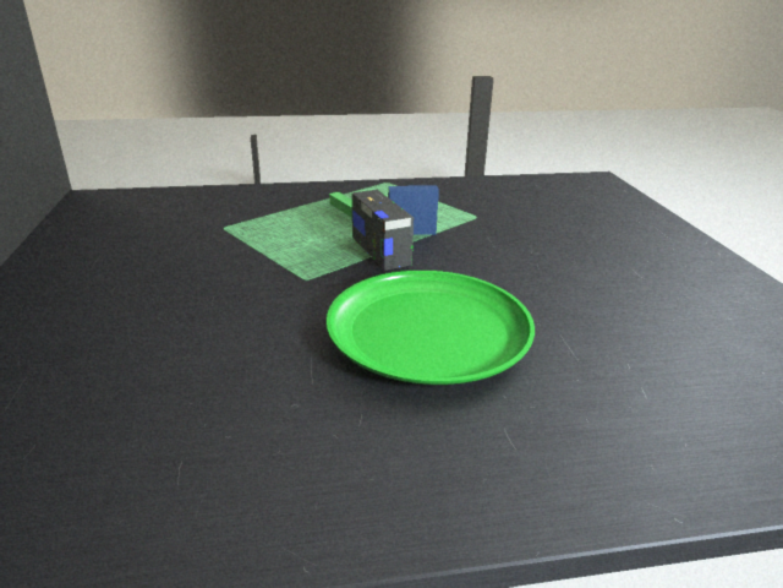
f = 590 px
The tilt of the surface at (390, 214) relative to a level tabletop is 2°.
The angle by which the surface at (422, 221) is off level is 90°.
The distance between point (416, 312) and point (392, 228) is 5.6 inches.
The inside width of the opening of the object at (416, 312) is 9.0 inches.
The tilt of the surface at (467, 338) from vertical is 90°.
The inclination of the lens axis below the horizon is 29°.
